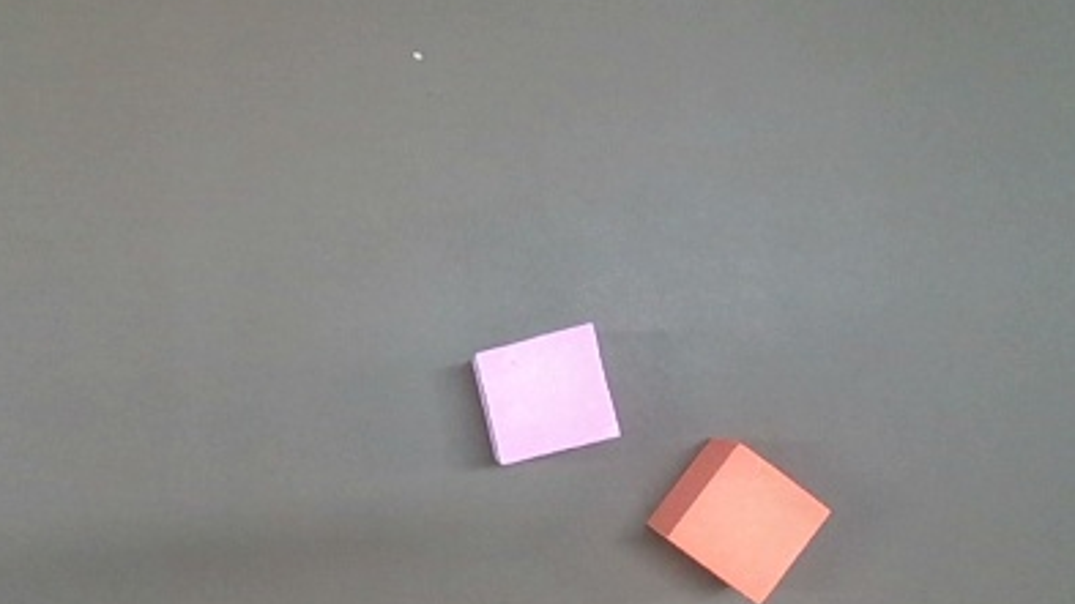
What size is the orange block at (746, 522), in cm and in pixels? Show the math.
True span: about 6.9 cm
Edges: (684, 476), (794, 558)
Span in the image = sqrt((794 - 684)^2 + (558 - 476)^2) = 137 px
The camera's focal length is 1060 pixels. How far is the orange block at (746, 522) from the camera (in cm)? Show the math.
Distance from the camera = focal length * true span / span in the image = 1060 * 6.9 / 137 = 53.4 cm
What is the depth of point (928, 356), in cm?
59.1
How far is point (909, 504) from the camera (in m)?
0.594
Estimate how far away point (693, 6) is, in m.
0.590
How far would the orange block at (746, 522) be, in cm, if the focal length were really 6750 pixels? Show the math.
Distance from the camera = focal length * true span / span in the image = 6750 * 6.9 / 137 = 340.0 cm
